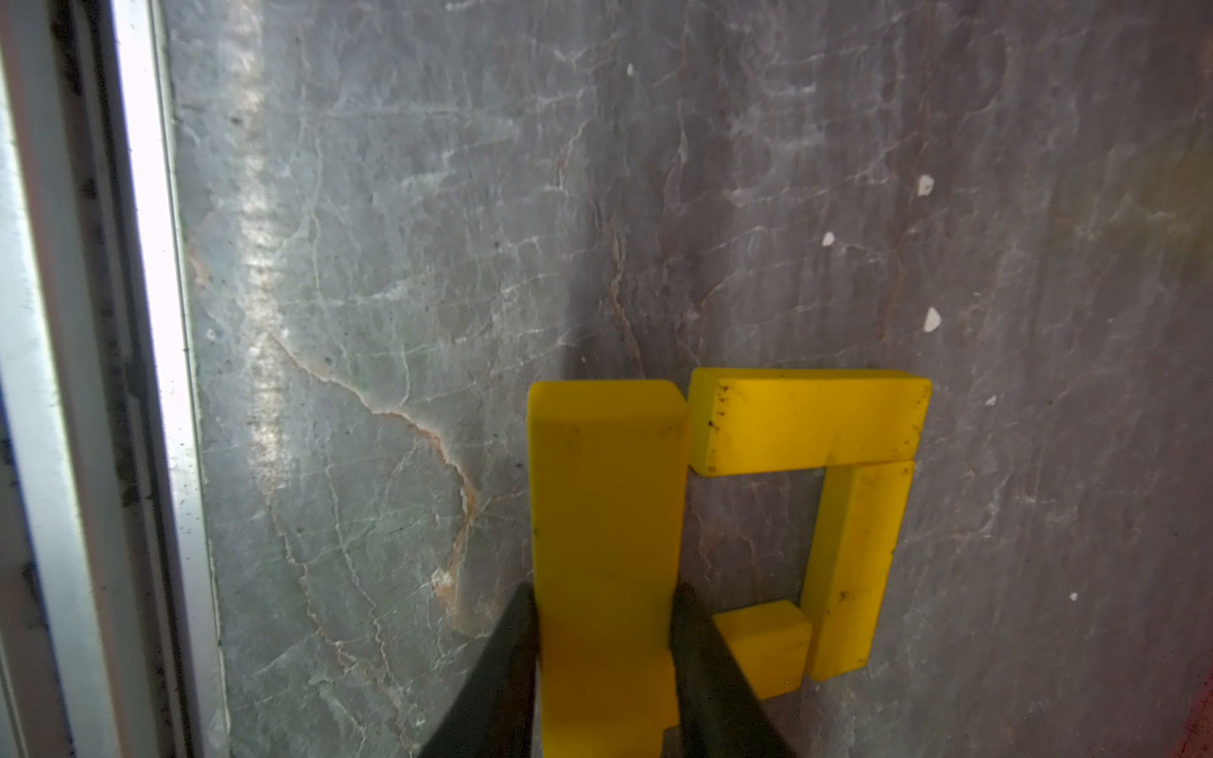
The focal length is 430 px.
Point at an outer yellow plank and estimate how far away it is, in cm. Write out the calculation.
Position in the image: (768, 419)
Opposite edges: (810, 369), (810, 467)
Apparent size = 467 - 369 = 98 px
True size ~ 3.1 cm
Distance = focal length * true size / apparent size = 430 * 3.1 / 98 = 13.6 cm
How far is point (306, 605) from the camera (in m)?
0.116
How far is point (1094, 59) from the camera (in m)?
0.166
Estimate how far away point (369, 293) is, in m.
0.103
